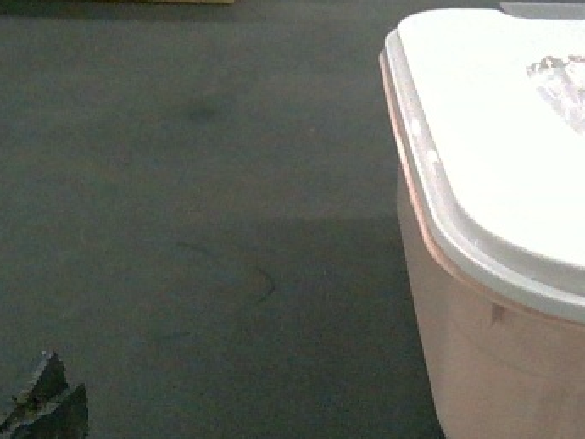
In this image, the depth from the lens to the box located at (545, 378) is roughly 27.0 cm.
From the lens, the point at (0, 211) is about 57.0 cm away.
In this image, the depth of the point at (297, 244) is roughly 52.4 cm.
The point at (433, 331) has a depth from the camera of 35.7 cm.
